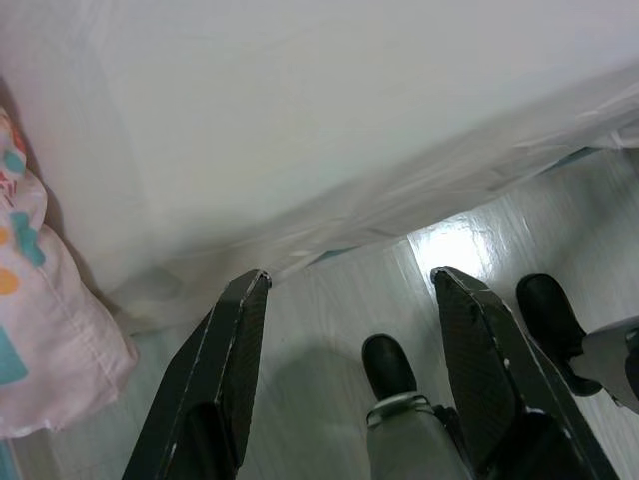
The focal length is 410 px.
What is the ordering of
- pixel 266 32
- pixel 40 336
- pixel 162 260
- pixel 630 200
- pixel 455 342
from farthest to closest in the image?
1. pixel 630 200
2. pixel 162 260
3. pixel 266 32
4. pixel 40 336
5. pixel 455 342

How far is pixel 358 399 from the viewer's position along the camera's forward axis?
2.164 feet

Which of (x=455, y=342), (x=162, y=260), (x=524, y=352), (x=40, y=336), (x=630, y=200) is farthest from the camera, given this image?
(x=630, y=200)

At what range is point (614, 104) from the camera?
240 mm

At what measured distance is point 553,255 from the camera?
64.4cm

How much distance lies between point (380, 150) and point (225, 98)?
107mm

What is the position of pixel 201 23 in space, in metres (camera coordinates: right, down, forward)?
(-0.077, -0.137, 0.260)

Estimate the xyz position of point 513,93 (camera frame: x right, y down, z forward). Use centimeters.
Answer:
(11.0, -8.0, 22.8)

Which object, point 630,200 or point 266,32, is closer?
point 266,32

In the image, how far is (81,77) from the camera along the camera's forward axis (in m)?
0.282

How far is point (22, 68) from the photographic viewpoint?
0.958ft

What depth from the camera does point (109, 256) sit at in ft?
0.923

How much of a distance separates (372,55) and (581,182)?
1.868 ft

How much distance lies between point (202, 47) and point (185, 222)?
0.114m

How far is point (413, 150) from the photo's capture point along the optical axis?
0.797 feet

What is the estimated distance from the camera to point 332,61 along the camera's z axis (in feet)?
0.793

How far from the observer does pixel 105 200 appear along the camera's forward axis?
28.1 centimetres

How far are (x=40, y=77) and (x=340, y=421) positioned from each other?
1.990ft

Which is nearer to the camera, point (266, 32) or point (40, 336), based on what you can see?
point (40, 336)

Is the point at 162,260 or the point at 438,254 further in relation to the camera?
the point at 438,254

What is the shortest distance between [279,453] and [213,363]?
0.685 meters

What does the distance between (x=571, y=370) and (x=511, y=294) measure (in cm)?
13.5

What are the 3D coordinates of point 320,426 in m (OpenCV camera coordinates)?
(0.000, 0.315, 0.662)
